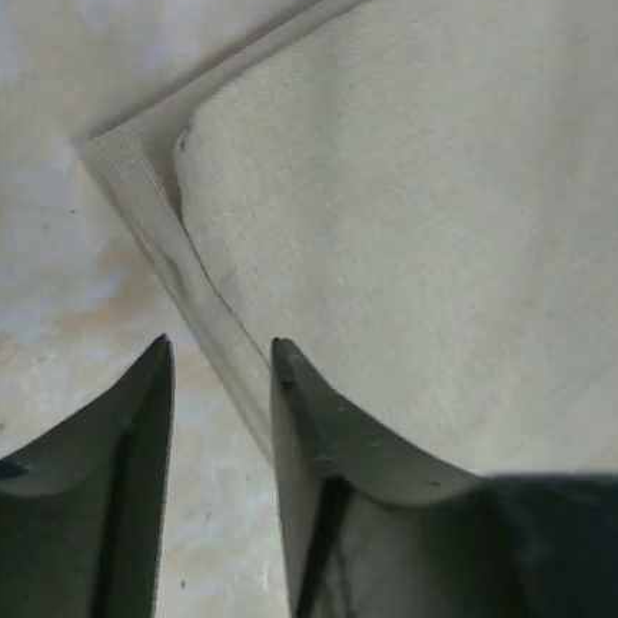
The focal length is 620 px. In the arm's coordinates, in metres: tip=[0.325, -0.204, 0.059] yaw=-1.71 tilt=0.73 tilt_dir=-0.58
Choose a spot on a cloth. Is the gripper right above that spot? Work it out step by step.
Cloth: pixel (471, 206)
Where the gripper would land: (174, 313)
Offset right in the image ≈ 0.106 m
Offset up in the image ≈ 0.029 m
Image right, in the arm's axes = (cos(yaw), sin(yaw)) = (cos(-1.71), sin(-1.71)) = (-0.139, -0.990)
Image up, in the arm's axes = (-sin(yaw), cos(yaw)) = (0.990, -0.139)
Move = offset right × image right + offset up × image up = 0.106 × (-0.139, -0.990) + 0.029 × (0.990, -0.139) = (0.014, -0.109) m
Target = tip + move = (0.325, -0.204) + (0.014, -0.109) = (0.339, -0.313) m
Length of the move = √(0.014² + (-0.109)²) = 0.110 m
Lined up (within 0.02 m)? 0.110 ≥ 0.02, so no
